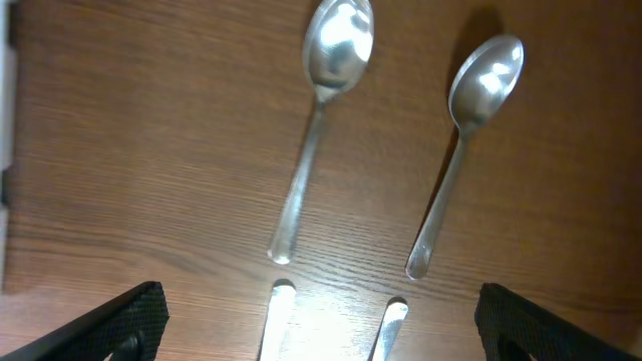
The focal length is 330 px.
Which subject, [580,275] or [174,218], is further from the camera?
[580,275]

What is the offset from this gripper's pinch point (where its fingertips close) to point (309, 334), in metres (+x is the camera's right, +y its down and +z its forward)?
(-0.007, 0.096, 0.180)

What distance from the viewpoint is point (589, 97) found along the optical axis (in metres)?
0.254

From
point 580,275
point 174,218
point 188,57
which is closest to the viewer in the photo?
point 188,57

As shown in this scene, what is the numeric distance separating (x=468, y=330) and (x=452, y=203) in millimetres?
126

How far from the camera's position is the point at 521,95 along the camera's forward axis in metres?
0.247

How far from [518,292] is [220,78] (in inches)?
12.08

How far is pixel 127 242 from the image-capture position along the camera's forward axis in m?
0.238

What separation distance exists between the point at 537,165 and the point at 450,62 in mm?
114

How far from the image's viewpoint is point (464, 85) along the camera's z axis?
227mm

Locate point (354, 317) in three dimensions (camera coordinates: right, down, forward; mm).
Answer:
(31, 117, 276)

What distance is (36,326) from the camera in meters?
0.245

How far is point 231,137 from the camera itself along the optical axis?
0.751 ft

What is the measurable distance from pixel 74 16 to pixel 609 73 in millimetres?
383

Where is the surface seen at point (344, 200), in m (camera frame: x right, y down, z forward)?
(0.020, 0.016, 0.249)

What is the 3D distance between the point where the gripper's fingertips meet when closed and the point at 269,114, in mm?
159

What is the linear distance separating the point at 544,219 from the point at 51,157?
1.249ft

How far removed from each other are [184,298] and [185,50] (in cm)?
18.3

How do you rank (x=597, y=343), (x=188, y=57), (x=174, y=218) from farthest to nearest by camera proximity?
1. (x=174, y=218)
2. (x=188, y=57)
3. (x=597, y=343)

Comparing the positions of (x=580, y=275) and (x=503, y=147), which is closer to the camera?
(x=503, y=147)

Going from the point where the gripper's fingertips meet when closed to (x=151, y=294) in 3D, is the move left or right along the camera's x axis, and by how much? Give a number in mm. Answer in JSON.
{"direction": "left", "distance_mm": 45}

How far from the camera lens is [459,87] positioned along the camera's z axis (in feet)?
0.750

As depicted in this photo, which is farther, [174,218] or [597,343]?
[174,218]

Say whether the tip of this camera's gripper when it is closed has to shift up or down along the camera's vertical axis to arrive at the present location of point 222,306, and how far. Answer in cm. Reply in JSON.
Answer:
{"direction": "down", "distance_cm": 6.7}

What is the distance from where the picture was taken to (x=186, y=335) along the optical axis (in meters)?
0.262

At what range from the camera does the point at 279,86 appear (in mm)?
225

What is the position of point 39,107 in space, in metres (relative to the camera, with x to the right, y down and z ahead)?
(-0.182, -0.047, 0.210)
